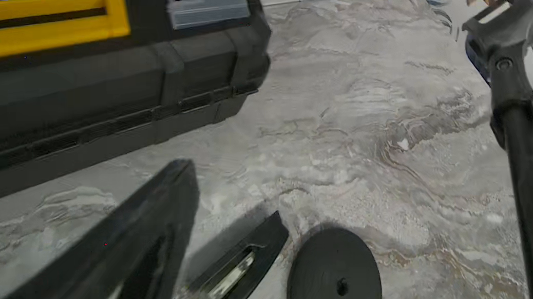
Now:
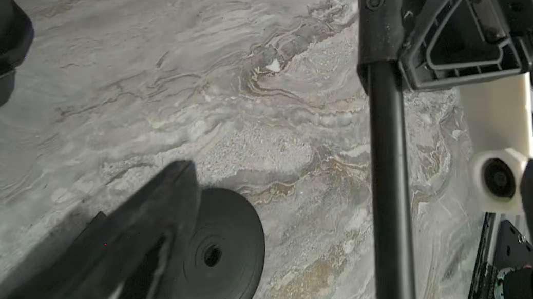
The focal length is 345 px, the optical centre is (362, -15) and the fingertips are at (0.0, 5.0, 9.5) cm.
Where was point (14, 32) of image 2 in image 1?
[265, 65]
